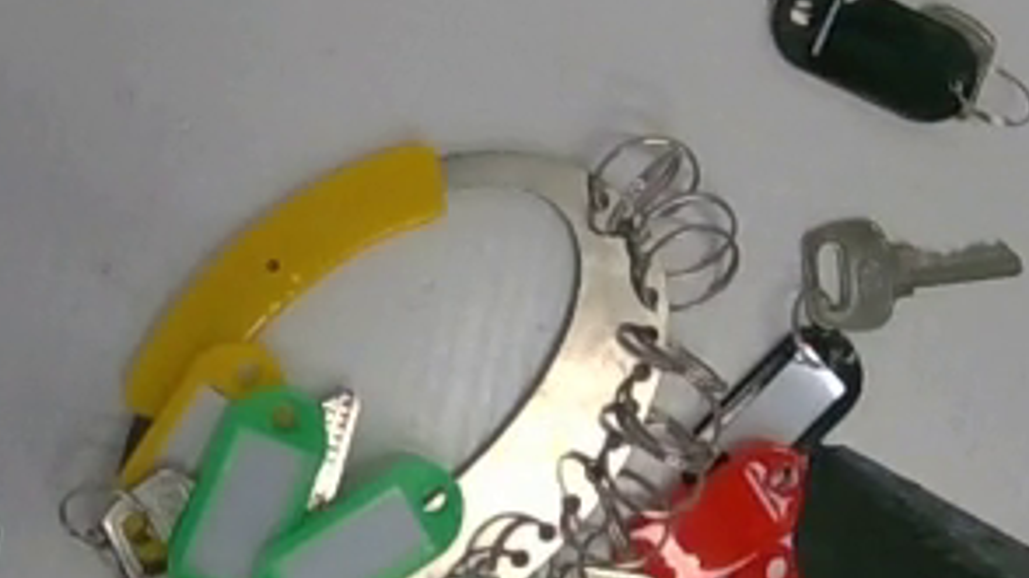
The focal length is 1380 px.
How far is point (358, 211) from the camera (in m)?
0.29
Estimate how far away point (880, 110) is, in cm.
30.7
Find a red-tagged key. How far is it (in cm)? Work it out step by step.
Position in the image: (736, 516)
Opposite edges: (709, 475), (749, 565)
Apparent span = sqrt((749 - 709)^2 + (565 - 475)^2) = 98 px
Physical span: about 2.2 cm
Distance from the camera = focal length * physical span / apparent span = 1380 * 2.2 / 98 = 31.0 cm
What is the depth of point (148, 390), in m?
0.28
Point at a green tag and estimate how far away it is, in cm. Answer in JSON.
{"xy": [358, 548], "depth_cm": 28.2}
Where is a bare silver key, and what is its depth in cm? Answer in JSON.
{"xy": [862, 271], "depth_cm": 30.7}
